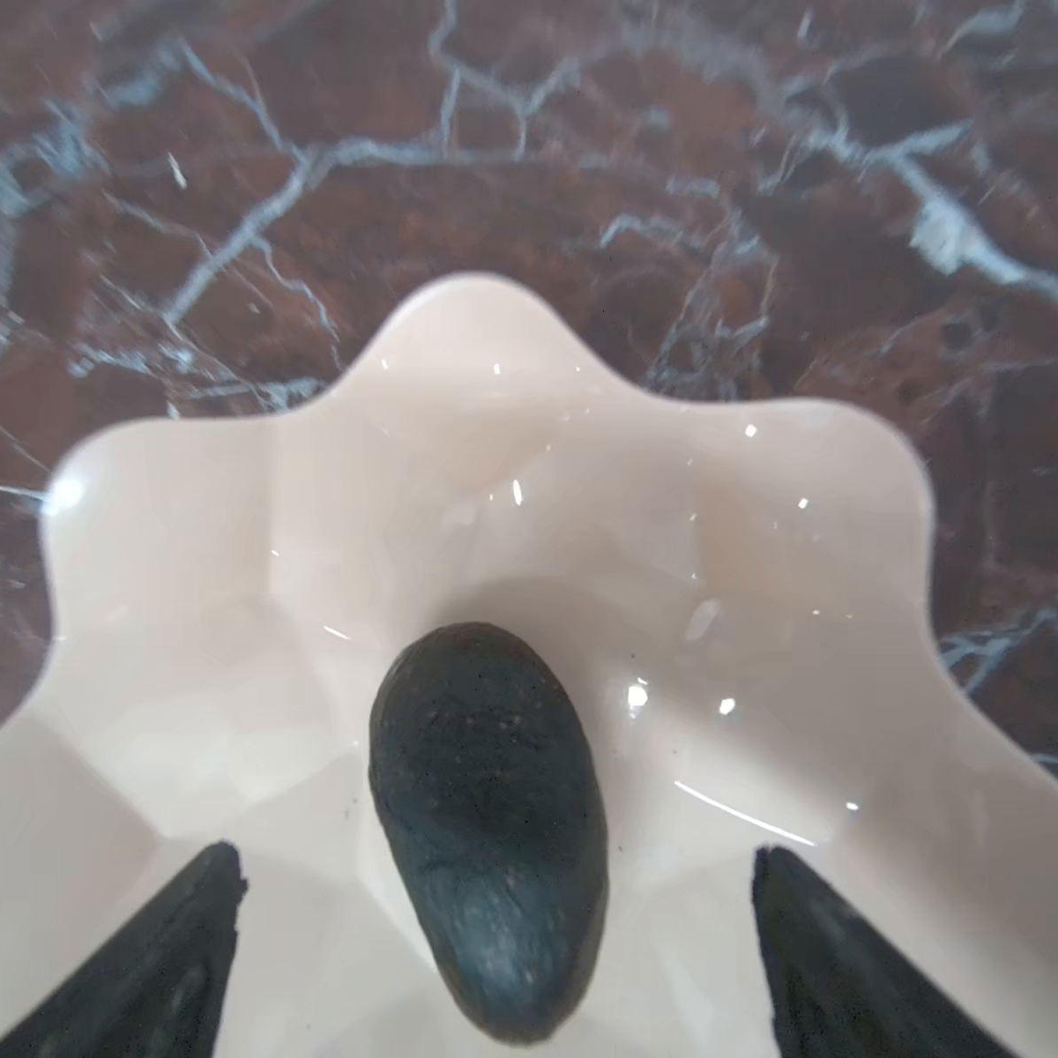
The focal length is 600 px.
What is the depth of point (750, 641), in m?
0.16
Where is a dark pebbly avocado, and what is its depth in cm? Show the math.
Location: (488, 802)
Edges: (398, 867), (599, 794)
Size in pixels = √((599 − 398)² + (867 − 794)²) = 214 px
Actual size ≈ 4.8 cm
Depth = focal length × actual size / size in pixels = 600 × 4.8 / 214 = 13.5 cm
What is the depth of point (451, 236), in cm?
21.8
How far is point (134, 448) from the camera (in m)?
0.14
